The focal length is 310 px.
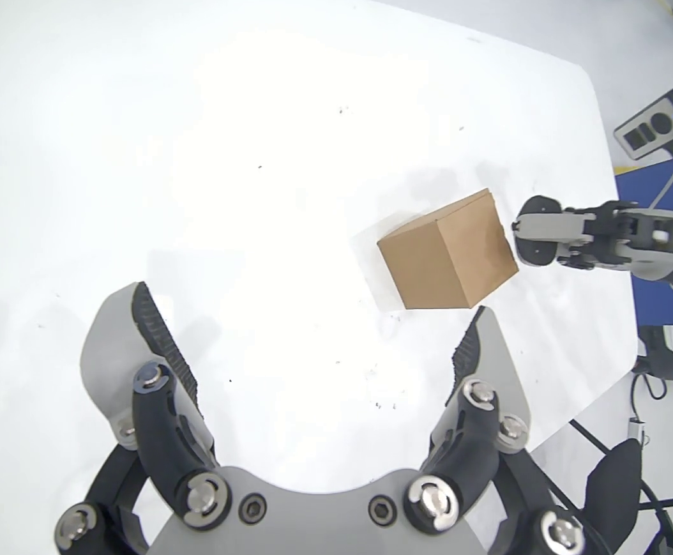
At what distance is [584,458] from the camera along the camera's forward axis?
1762mm

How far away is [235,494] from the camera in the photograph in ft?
0.184

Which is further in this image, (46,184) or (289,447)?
(289,447)

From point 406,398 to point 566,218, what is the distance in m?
0.217

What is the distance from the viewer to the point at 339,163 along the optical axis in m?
0.306

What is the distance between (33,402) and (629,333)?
0.883 metres

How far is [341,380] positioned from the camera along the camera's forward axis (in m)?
0.286

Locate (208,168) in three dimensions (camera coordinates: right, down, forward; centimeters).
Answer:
(-10.2, -8.8, 24.2)

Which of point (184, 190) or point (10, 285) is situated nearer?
point (10, 285)

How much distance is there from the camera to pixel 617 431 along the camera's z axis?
6.545 feet

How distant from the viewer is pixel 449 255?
10.00 inches

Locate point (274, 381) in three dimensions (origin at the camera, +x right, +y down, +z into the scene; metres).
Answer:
(-0.053, 0.089, 0.254)

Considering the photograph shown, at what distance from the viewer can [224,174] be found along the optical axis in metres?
0.248

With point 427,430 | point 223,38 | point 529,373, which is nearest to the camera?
point 223,38

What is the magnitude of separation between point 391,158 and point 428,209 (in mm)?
71

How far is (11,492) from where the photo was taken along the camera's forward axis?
0.157 metres

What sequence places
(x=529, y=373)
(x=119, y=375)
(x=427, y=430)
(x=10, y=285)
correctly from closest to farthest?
(x=119, y=375), (x=10, y=285), (x=427, y=430), (x=529, y=373)

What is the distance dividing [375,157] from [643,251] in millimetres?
238

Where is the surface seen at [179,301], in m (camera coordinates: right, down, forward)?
(-0.119, 0.018, 0.223)

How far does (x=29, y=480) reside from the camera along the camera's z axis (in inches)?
6.42

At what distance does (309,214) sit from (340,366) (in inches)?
5.69

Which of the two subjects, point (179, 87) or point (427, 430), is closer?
point (179, 87)

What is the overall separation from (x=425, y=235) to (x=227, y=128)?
18.9 cm
